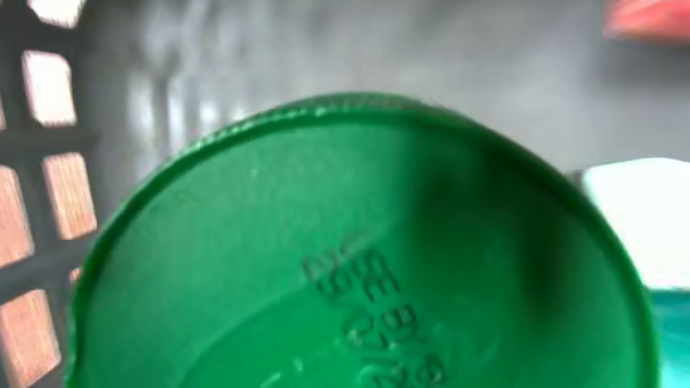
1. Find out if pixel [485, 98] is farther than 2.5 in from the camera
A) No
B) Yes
B
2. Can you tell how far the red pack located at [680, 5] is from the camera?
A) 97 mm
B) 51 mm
A
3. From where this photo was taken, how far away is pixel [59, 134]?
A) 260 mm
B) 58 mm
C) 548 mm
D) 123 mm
D
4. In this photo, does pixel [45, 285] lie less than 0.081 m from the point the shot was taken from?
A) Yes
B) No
B
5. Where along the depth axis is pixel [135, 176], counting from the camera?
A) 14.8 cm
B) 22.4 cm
A
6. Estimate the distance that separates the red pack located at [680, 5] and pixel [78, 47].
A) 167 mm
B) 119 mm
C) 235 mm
A
